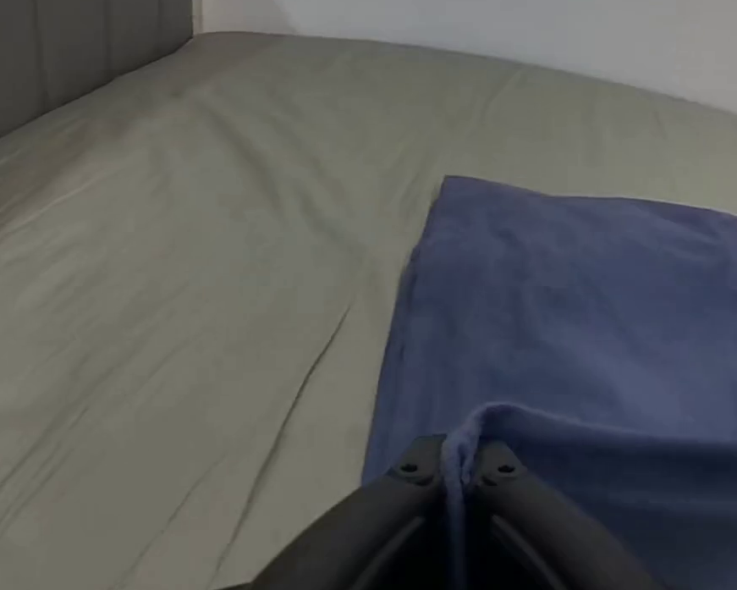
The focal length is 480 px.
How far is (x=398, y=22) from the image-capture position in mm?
909

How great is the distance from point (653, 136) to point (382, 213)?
1.616ft

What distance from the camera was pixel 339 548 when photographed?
2.89 inches

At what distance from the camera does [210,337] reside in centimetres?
29.2

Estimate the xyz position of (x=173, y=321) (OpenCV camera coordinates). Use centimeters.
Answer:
(-12.8, 1.9, 30.1)

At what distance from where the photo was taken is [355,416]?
25.4cm

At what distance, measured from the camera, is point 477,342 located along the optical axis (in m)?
0.280

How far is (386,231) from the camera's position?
0.383 metres

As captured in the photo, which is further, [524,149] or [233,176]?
[524,149]

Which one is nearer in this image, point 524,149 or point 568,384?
point 568,384

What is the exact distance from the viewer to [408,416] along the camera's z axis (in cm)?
24.7

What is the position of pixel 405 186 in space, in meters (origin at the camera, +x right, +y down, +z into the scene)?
(0.034, -0.101, 0.440)

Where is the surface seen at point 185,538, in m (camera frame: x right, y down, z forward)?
(-0.088, 0.113, 0.200)

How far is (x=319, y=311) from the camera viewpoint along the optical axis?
0.313 metres

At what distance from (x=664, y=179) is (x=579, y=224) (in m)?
0.236

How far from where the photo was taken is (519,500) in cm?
8.2

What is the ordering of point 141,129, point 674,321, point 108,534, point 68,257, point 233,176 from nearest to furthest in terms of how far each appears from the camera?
point 108,534
point 674,321
point 68,257
point 233,176
point 141,129

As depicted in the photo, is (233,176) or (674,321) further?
(233,176)

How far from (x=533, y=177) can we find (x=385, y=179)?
16.0 cm

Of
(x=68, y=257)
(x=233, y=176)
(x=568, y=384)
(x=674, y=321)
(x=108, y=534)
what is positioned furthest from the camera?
(x=233, y=176)

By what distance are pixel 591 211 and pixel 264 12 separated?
35.64 inches

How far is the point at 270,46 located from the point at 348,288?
0.732 metres

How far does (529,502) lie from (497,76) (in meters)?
0.829
